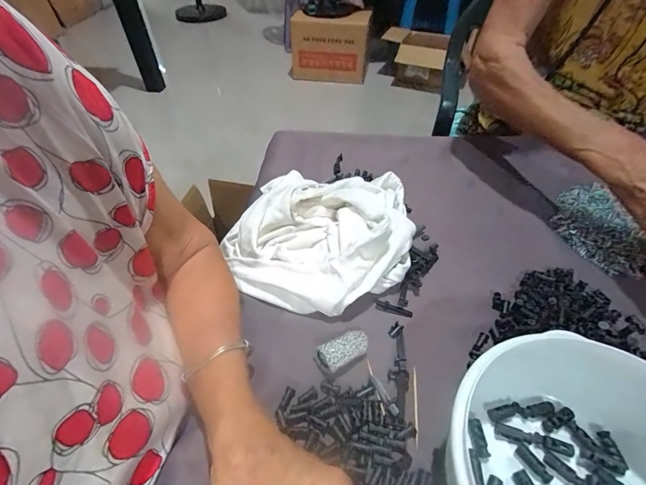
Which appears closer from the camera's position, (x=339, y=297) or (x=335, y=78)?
(x=339, y=297)

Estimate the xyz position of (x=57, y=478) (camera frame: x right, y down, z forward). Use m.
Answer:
(-0.136, 0.121, 0.174)

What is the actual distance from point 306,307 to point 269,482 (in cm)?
16.1

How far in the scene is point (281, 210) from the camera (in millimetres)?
370

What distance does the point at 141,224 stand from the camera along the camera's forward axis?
24.3 cm

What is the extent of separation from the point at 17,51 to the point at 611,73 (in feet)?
2.230

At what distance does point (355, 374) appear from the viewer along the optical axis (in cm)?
29.2

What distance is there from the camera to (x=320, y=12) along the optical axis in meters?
1.652

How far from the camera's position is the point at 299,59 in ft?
6.015

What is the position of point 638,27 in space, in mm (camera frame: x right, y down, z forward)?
(390, -265, 419)

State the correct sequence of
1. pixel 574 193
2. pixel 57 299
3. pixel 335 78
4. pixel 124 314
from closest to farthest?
pixel 57 299 < pixel 124 314 < pixel 574 193 < pixel 335 78

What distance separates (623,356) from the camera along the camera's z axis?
219 millimetres

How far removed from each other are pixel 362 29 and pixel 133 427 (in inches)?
72.21

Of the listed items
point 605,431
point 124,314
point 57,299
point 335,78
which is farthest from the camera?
point 335,78

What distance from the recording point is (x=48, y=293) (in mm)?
167

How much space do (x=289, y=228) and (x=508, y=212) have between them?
28.5 cm

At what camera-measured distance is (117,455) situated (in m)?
0.203

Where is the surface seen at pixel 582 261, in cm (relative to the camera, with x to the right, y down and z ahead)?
(27.5, 1.9, 36.1)

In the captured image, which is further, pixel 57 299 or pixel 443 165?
pixel 443 165

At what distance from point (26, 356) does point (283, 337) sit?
0.194 metres

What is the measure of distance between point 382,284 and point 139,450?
23.5cm

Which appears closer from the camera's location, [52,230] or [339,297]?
[52,230]

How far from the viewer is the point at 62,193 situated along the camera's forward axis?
0.613 ft
